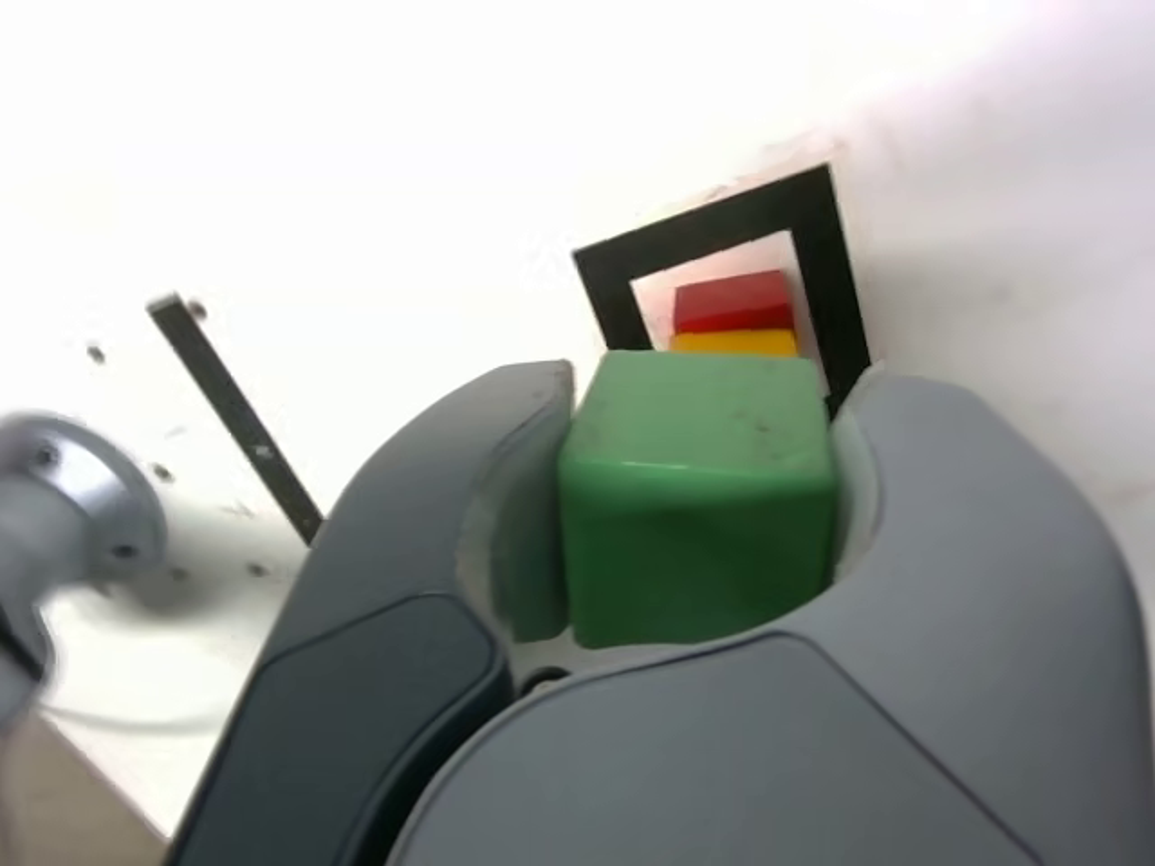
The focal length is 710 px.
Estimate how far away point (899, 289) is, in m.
0.260
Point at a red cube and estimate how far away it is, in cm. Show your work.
Location: (751, 302)
Endpoints: (675, 304), (790, 300)
Size in the image = sqrt((790 - 675)**2 + (304 - 300)**2) = 115 px
Real size ~ 4.0 cm
Distance from the camera = focal length * real size / size in the image = 710 * 4.0 / 115 = 24.7 cm
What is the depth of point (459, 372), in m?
0.305
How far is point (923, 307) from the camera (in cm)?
26.2
